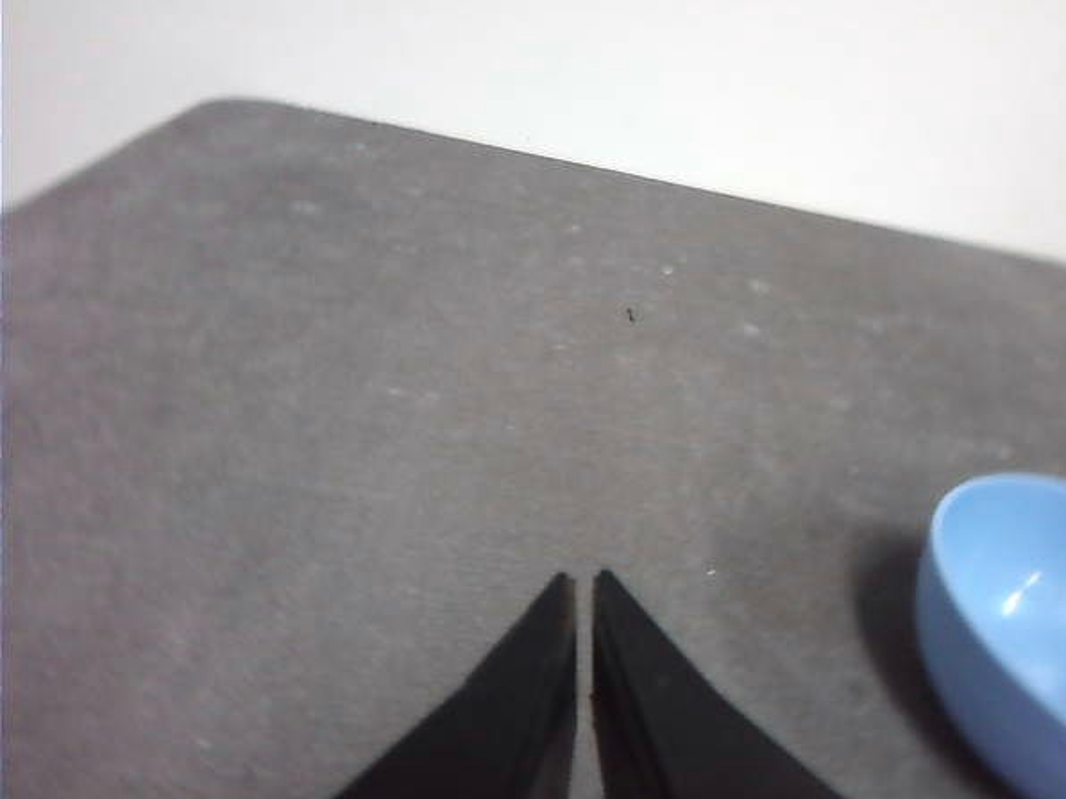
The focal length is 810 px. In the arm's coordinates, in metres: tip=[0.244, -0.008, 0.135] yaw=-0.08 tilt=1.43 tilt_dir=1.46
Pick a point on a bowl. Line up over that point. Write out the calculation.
Bowl: pixel (1031, 574)
Going straight down, the gripper lands: below the image
Error right in the image ≈ 0.192 m
Error up in the image ≈ 0.148 m
Image right, in the arm's axes = (cos(yaw), sin(yaw)) = (cos(-0.08), sin(-0.08)) = (0.997, -0.080)
Image up, in the arm's axes = (-sin(yaw), cos(yaw)) = (0.080, 0.997)
Move = error right × image right + error up × image up = 0.192 × (0.997, -0.080) + 0.148 × (0.080, 0.997) = (0.203, 0.132) m
Target = tip + move = (0.244, -0.008) + (0.203, 0.132) = (0.447, 0.124) m
Length of the move = √(0.203² + 0.132²) = 0.242 m
Lined up before moving (within 0.02 m)? 0.242 ≥ 0.02, so no
